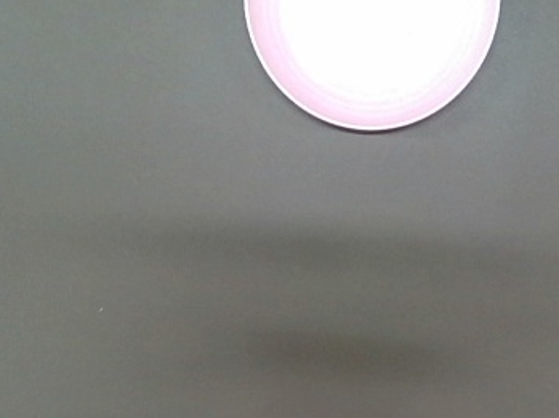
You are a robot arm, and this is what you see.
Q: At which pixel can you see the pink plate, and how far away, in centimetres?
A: column 370, row 4, 51.0 centimeters
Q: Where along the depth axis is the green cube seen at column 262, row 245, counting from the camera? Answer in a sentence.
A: This image doesn't seem to have a green cube in it.
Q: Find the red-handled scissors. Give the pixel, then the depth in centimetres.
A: The camera can't see the red-handled scissors from here.
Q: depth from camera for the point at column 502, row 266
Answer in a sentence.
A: It's 52.0 centimeters away.
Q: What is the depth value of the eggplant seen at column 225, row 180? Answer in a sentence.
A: I can't spot any eggplant.
